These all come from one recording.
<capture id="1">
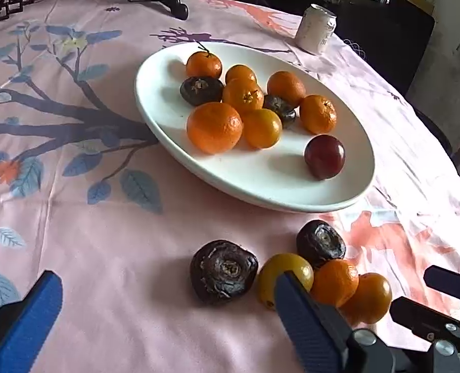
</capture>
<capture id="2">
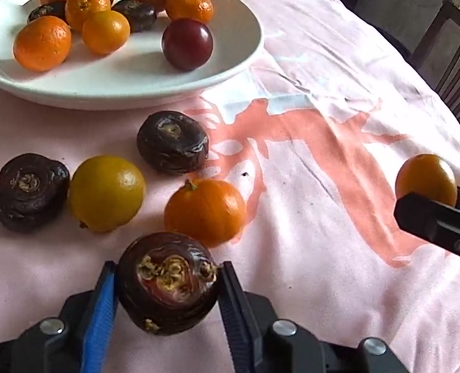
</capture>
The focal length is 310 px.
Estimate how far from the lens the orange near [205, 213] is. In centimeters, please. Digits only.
13.5

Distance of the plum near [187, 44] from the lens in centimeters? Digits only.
20.2

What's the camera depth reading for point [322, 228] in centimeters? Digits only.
18.1

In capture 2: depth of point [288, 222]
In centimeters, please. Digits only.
17.6

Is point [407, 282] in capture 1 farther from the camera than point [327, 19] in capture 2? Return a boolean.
False

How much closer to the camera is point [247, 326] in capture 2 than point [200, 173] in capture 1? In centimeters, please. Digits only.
12.8

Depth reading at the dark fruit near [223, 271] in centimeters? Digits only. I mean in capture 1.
18.3

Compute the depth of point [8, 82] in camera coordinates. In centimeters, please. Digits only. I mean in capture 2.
13.9

